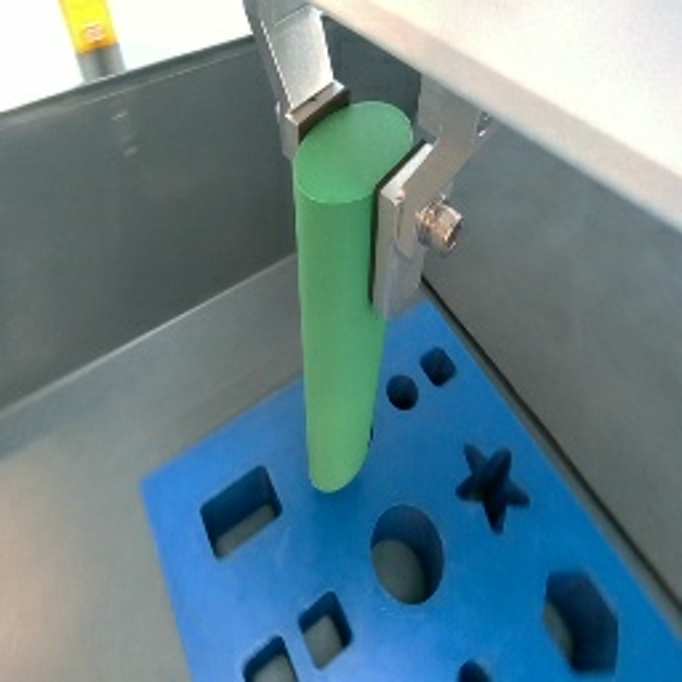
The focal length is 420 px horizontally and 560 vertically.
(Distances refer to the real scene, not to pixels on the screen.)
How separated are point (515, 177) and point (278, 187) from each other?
0.680 ft

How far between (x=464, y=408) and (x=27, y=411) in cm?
33.2

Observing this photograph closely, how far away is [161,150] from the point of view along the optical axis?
12.21 inches

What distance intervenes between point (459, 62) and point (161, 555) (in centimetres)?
23.4

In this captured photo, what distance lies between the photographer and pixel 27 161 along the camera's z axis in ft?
0.88

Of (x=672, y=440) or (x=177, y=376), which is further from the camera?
(x=177, y=376)

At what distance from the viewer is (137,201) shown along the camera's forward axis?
315mm

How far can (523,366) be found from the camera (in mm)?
345

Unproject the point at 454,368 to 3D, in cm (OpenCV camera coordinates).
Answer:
(8.9, 1.6, 30.5)

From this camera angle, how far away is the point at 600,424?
30.8cm

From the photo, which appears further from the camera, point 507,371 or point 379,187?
point 507,371

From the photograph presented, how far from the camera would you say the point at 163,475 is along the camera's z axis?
253 millimetres

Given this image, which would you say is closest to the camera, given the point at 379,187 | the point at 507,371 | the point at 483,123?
the point at 483,123

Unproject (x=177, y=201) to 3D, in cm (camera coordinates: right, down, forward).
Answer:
(-12.5, -8.4, 33.2)

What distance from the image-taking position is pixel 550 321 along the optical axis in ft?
1.09

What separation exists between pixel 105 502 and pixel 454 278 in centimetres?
31.8

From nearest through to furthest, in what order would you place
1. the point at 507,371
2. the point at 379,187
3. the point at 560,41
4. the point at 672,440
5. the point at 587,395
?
the point at 560,41
the point at 379,187
the point at 672,440
the point at 587,395
the point at 507,371

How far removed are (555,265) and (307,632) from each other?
0.28 m

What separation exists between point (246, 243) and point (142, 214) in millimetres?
93

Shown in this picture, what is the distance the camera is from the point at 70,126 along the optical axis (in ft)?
0.90

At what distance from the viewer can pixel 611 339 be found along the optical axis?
306 millimetres

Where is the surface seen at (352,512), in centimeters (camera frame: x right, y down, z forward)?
(1.2, 7.7, 24.8)

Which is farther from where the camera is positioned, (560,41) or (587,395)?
(587,395)
